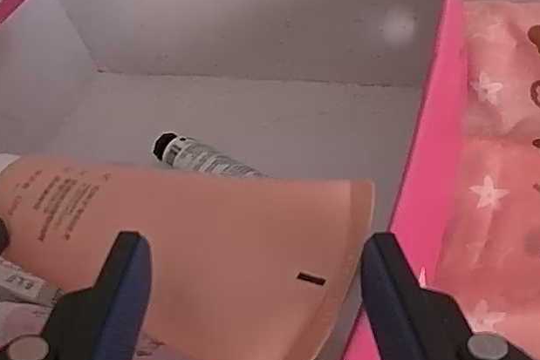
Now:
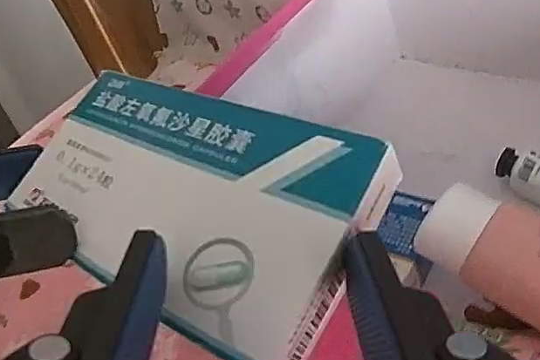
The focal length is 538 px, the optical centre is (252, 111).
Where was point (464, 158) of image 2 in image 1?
[134, 162]
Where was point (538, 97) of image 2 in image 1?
[212, 92]
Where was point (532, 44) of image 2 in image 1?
[198, 43]
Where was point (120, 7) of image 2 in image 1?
out of view
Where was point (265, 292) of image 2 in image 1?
out of view
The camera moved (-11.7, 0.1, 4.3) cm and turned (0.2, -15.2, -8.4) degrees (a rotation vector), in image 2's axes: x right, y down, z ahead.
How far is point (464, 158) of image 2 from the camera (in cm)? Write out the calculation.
Match in image 1: (134, 162)
Lens distortion: too large to triangulate
Depth ~ 30.7 cm
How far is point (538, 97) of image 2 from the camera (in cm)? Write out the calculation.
Match in image 1: (212, 92)
Lens distortion: too large to triangulate
Depth ~ 31.9 cm
